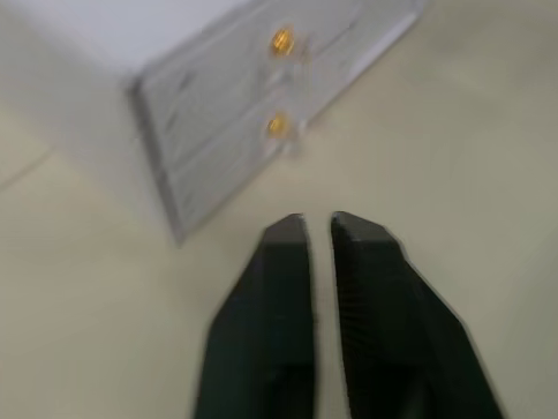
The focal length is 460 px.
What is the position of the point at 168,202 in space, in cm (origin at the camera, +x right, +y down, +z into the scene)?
(-5.5, -0.4, 22.6)

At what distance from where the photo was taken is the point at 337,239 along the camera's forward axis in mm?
87

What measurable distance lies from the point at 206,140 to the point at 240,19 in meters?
0.059

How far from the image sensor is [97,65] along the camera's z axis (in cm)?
16.9

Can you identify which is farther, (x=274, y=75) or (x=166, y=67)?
(x=274, y=75)

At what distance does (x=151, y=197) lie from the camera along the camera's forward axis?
221 millimetres

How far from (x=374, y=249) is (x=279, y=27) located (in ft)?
0.556

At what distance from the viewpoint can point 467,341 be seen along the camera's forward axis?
0.214 feet

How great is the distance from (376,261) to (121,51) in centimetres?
14.4

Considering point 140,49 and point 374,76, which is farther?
point 374,76

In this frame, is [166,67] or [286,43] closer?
[166,67]

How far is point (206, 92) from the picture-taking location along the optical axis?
0.201 meters

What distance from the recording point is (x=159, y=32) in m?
0.180

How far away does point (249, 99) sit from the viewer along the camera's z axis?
23.0 centimetres

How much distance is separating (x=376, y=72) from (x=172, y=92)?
0.216 meters

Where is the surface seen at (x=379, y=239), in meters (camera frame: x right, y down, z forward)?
(0.017, 0.005, 0.078)

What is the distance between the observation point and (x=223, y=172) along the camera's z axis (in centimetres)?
25.1

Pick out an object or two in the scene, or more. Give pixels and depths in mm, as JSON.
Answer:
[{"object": "small gold knob", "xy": [283, 40], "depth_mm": 223}]
